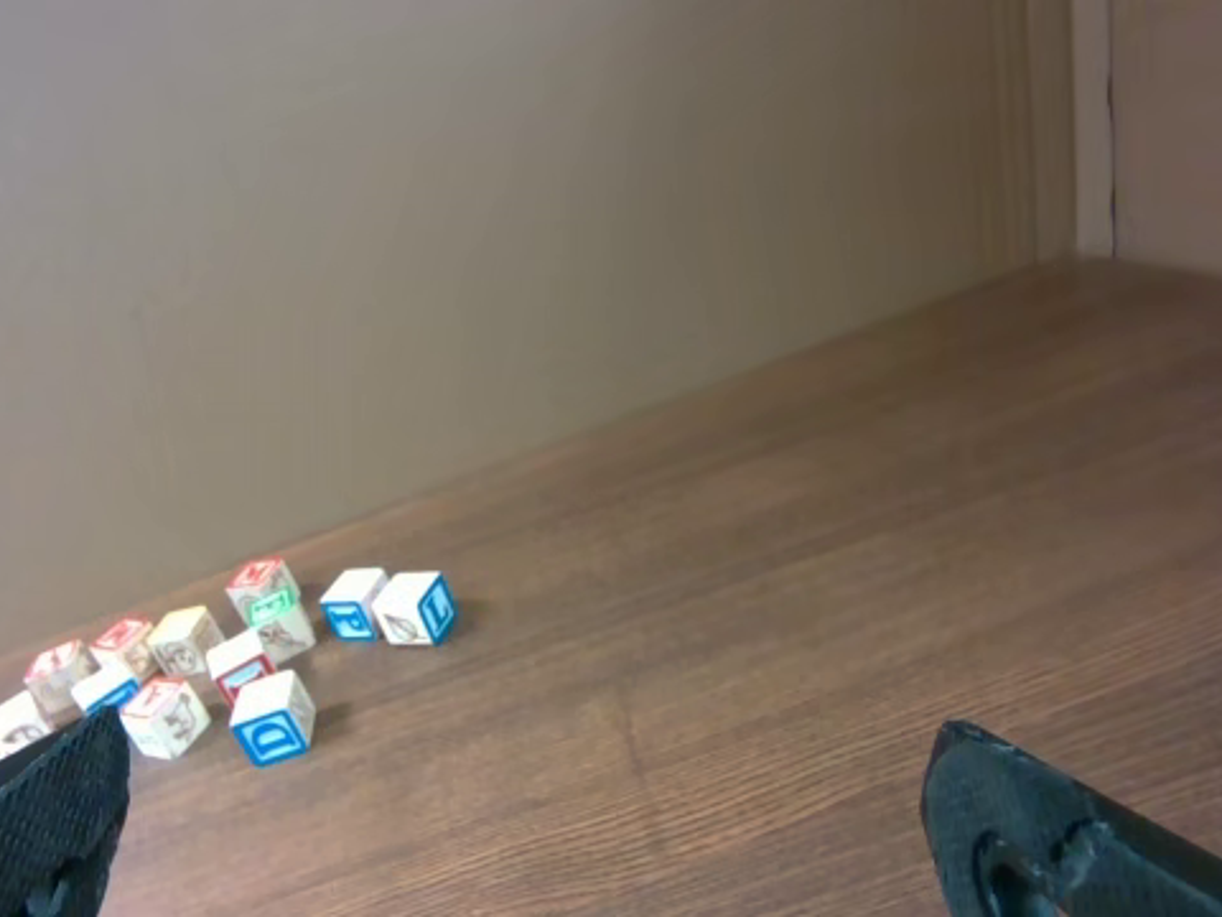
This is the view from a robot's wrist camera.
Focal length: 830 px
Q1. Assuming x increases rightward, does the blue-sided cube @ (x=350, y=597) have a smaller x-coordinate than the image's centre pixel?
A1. yes

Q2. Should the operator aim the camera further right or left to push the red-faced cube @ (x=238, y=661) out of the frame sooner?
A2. right

